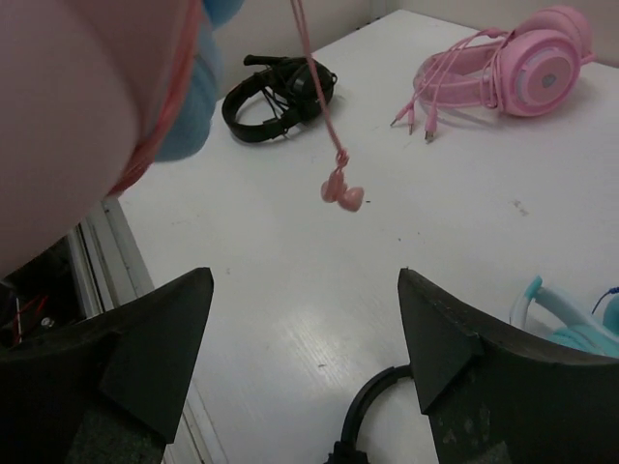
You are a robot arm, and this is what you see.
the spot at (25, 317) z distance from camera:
17.5 inches
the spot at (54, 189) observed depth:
2.7 inches
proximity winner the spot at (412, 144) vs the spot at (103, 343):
the spot at (103, 343)
